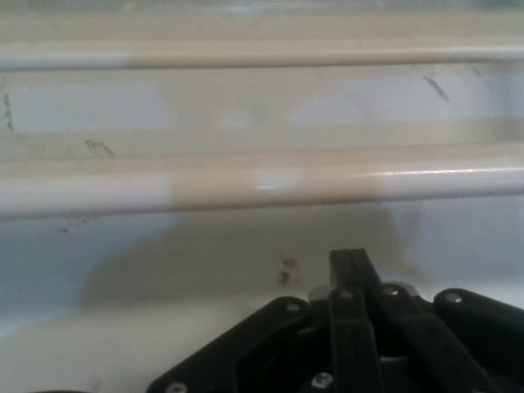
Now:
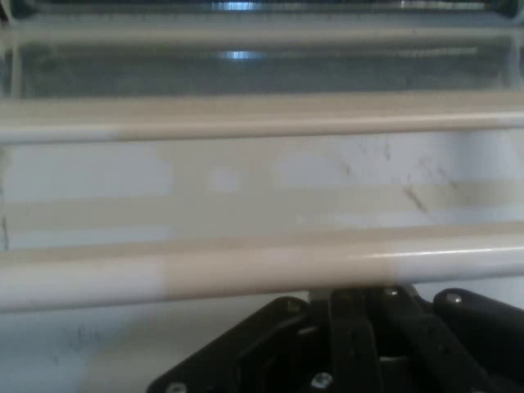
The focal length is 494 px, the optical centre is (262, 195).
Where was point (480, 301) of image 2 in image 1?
on the gripper
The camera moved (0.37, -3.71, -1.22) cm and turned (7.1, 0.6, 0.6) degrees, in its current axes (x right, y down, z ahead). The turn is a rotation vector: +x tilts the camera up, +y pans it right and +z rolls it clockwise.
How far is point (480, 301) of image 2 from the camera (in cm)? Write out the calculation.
Match in image 1: it moves with the camera, so can't triangulate
Estimated depth ≈ 13.3 cm
